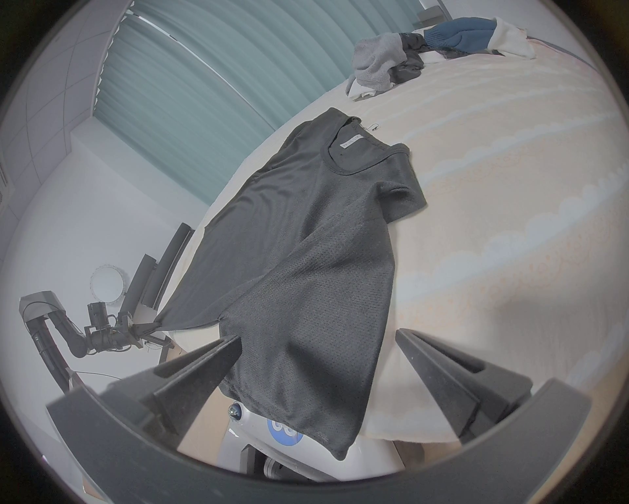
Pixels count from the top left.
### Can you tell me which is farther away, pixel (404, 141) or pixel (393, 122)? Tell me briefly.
Pixel (393, 122), by depth.

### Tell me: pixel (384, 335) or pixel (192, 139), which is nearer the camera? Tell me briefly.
Going with pixel (384, 335).

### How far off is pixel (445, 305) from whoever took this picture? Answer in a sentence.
It's about 69 mm away.

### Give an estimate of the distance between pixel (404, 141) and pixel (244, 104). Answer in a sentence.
They're about 1804 mm apart.

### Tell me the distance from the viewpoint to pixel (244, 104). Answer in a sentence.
That's 1198 mm.

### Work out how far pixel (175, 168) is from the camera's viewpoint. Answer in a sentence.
It's roughly 1775 mm from the lens.

